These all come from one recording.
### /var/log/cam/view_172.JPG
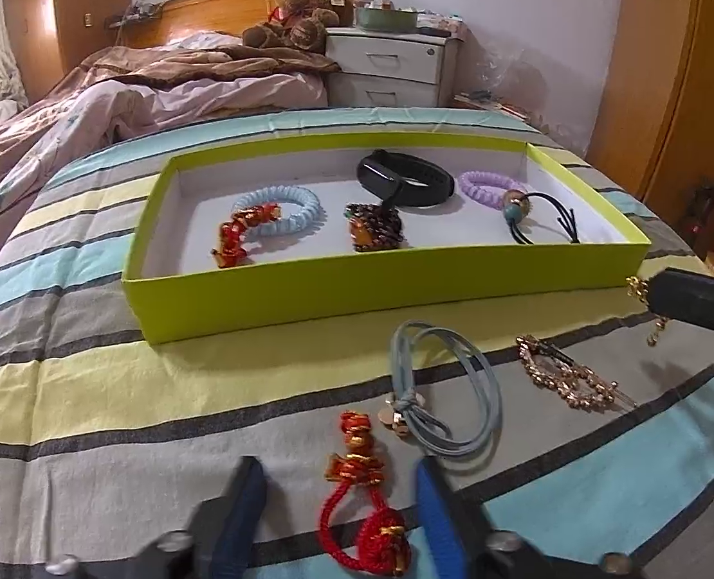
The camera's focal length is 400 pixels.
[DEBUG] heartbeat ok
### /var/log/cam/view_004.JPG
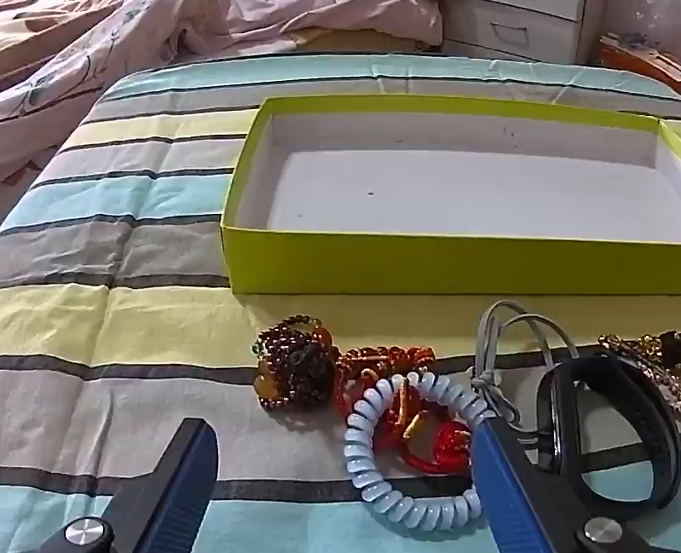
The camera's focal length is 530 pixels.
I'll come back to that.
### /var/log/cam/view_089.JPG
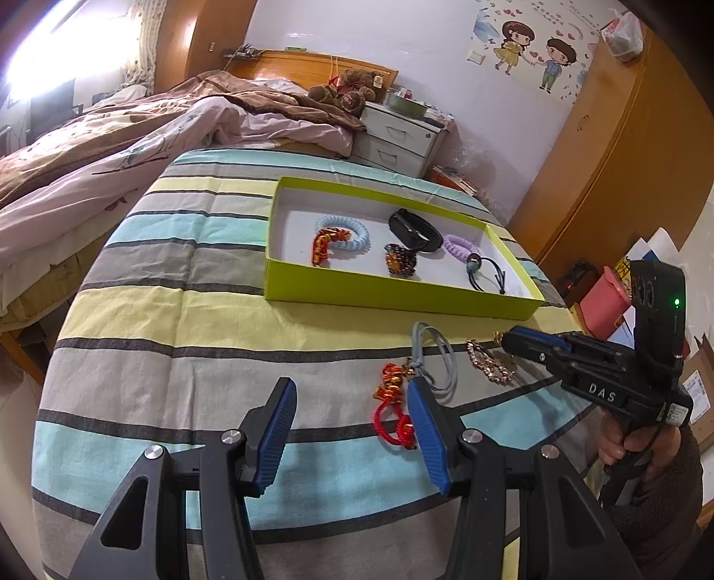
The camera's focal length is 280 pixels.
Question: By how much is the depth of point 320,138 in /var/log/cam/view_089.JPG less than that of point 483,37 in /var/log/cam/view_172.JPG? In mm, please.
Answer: 367mm

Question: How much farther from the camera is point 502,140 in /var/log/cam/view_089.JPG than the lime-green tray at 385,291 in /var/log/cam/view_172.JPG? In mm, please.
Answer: 1073mm

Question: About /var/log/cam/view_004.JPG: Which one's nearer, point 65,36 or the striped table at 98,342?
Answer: the striped table at 98,342

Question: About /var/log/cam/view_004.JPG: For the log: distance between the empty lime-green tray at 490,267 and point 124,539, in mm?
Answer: approx. 180mm

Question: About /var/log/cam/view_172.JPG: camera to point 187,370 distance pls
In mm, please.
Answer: approx. 144mm

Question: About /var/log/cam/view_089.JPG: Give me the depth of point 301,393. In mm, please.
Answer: approx. 147mm

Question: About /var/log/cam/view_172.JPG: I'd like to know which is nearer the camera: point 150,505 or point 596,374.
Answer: point 150,505

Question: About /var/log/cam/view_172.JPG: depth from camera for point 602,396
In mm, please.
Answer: approx. 141mm

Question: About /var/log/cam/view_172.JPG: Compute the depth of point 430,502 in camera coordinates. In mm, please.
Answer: approx. 96mm

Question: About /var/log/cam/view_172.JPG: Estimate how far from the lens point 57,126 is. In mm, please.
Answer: approx. 520mm

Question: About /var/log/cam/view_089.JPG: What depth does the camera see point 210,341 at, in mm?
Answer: approx. 148mm

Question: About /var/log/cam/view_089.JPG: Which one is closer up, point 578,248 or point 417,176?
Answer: point 578,248

